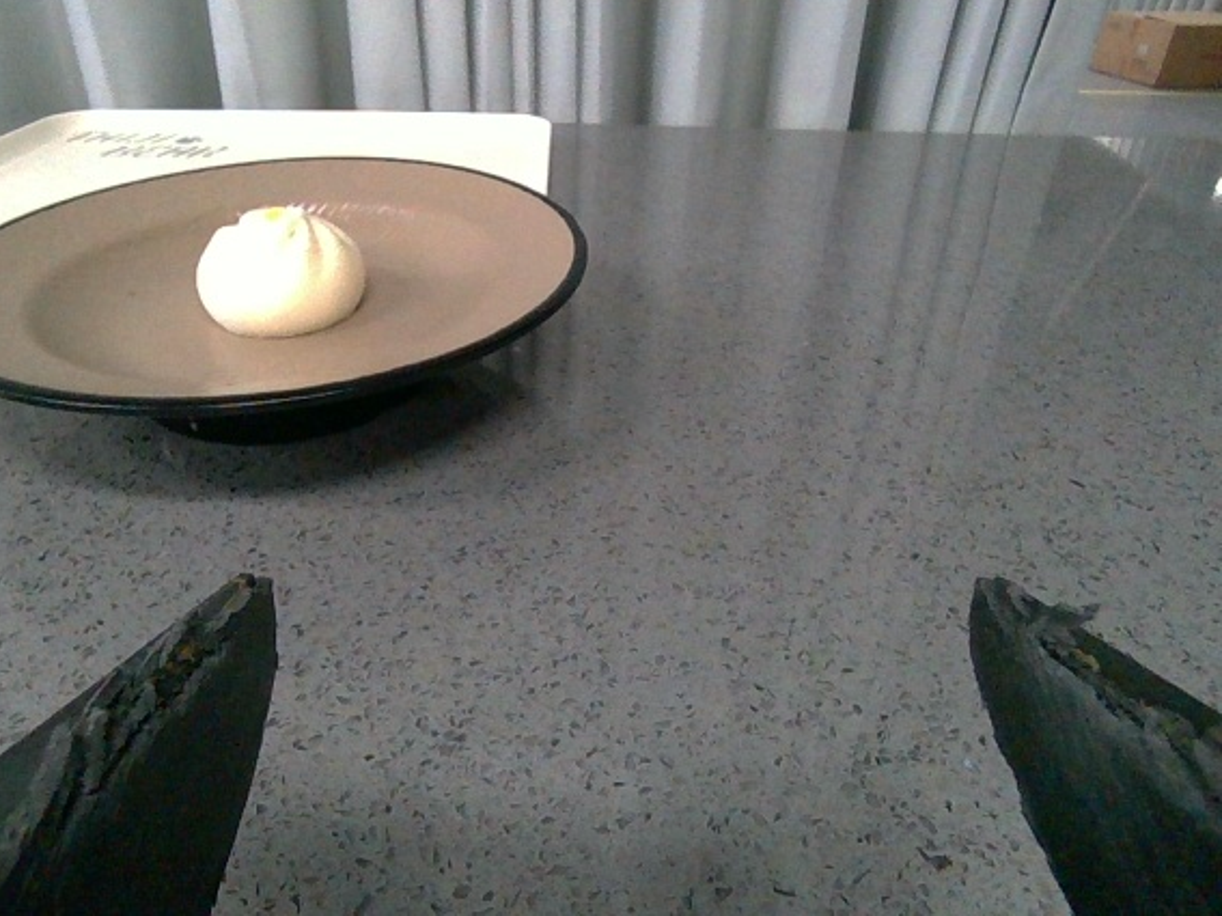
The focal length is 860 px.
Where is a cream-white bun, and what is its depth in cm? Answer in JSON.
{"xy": [281, 274], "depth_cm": 28.9}
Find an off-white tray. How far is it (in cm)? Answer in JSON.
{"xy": [54, 160], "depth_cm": 57.1}
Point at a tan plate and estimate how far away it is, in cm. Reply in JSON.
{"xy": [70, 307], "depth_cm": 31.1}
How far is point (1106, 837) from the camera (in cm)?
7.8
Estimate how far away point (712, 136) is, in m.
0.657
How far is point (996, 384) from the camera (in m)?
0.317
